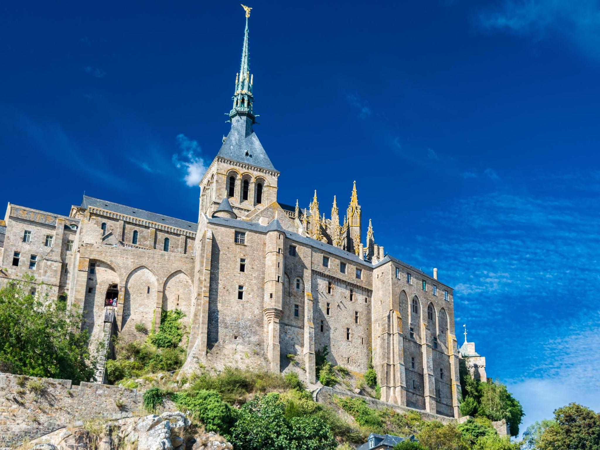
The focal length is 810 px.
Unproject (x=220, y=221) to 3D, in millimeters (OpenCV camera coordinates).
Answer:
(-6908, -294, 70500)

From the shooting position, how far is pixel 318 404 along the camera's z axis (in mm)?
59156

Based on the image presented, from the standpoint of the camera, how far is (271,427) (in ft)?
167

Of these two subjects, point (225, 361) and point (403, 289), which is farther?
point (403, 289)

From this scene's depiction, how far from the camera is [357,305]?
74125 millimetres

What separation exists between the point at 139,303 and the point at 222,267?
7.70 m

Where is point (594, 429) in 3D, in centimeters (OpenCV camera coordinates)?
(2326, 1612, 6381)

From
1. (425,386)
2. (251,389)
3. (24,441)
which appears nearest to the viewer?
(24,441)

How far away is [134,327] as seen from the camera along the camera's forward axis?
6694 cm

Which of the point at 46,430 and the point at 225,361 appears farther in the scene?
the point at 225,361

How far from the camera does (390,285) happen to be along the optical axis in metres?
74.3

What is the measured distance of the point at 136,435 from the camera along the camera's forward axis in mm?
41688

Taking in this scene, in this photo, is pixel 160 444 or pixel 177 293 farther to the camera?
pixel 177 293

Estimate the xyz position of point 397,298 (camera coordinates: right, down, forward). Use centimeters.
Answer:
(900, 680, 7431)

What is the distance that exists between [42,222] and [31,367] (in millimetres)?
29167

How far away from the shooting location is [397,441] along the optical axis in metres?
55.6

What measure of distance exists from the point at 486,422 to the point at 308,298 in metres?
18.6

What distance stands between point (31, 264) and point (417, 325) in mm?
35503

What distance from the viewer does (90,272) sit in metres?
68.2

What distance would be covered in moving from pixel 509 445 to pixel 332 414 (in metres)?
13.6

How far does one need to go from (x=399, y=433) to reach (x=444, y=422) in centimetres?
747

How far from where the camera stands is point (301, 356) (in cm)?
6712

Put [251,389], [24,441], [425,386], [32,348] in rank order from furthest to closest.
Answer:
[425,386], [251,389], [32,348], [24,441]
